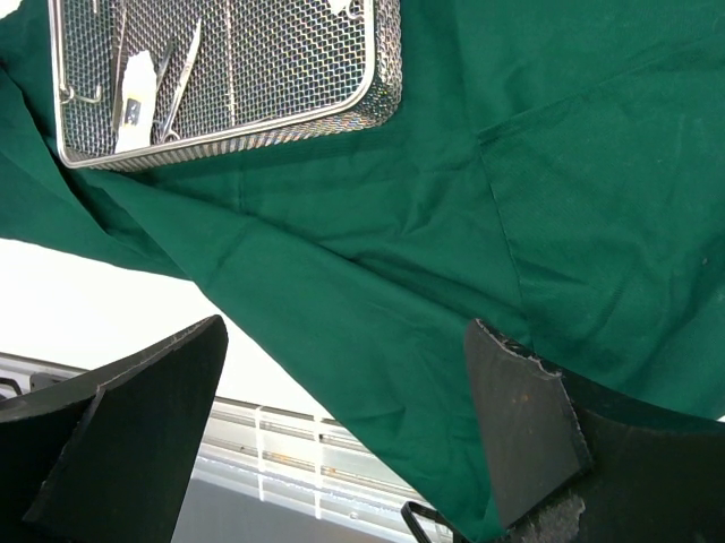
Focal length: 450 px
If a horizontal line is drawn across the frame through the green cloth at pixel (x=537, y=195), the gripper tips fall below it.
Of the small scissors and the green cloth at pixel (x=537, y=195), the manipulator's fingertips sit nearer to the green cloth.
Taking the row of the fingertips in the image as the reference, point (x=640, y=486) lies below it.
